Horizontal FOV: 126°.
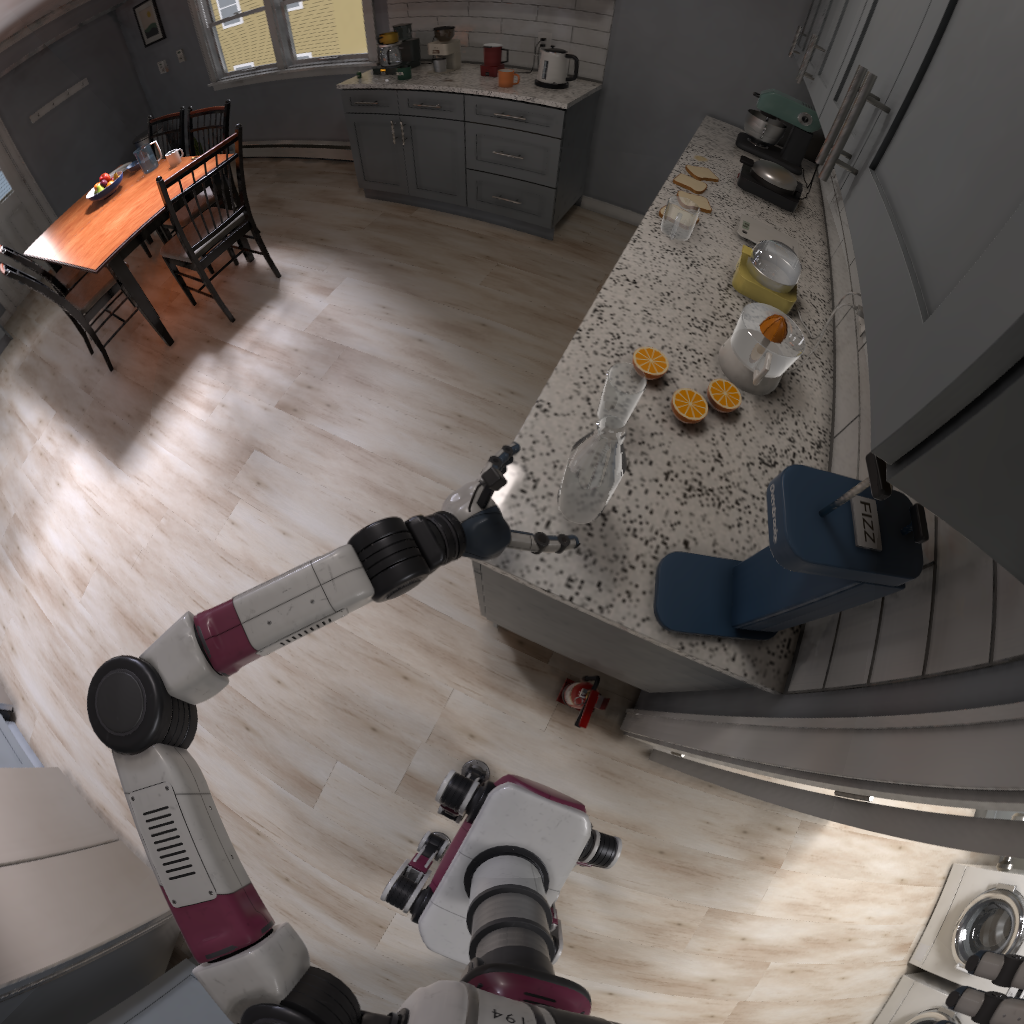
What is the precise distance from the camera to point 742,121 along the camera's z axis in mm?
1623

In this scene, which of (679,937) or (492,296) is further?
(492,296)

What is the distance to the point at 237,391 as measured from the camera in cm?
196.9

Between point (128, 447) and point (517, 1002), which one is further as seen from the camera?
point (128, 447)

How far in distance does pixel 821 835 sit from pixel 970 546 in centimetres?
175.0

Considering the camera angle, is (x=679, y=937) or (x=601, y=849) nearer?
(x=601, y=849)

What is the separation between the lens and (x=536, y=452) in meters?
0.844

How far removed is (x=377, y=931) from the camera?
45.41 inches

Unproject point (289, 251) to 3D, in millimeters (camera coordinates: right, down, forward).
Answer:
(-1404, -1643, 2388)

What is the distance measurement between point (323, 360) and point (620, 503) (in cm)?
179.9

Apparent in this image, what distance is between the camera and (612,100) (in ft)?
6.047

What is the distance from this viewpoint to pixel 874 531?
39.6 cm

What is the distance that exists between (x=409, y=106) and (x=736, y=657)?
2889mm

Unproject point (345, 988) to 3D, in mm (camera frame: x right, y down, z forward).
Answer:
(-158, 453, 254)

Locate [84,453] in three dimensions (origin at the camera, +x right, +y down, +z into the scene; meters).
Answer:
(-2.401, -0.329, 1.821)

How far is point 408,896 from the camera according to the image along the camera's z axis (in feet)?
2.797

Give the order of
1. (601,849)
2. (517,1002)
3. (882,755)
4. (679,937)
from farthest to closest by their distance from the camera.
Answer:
(679,937)
(601,849)
(882,755)
(517,1002)

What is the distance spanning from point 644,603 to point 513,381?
148.3 centimetres

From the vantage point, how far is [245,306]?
219.8cm

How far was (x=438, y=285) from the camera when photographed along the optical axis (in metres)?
2.251

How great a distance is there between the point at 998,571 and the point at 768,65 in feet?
8.352

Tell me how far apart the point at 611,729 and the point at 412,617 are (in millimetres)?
815

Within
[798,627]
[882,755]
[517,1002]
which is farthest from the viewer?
[798,627]
